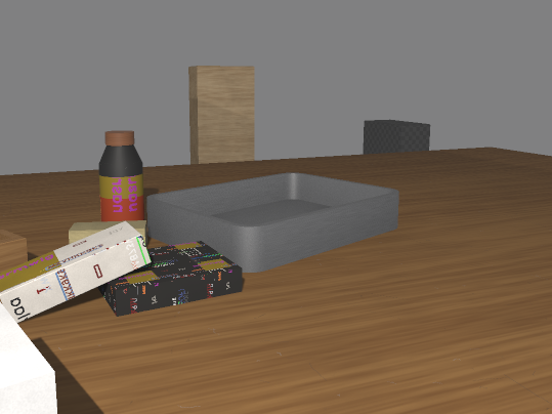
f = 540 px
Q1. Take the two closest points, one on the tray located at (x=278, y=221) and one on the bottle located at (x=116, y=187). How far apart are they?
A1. 0.2 inches.

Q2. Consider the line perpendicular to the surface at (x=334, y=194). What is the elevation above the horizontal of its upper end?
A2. 0 degrees.

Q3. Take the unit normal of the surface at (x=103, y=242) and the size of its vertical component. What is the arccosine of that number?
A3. 16 degrees.

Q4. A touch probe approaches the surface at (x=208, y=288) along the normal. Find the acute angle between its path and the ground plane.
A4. 0 degrees.

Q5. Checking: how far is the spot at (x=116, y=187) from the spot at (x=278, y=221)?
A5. 7.1 inches.

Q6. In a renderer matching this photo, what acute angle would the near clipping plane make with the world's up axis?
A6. 13 degrees.

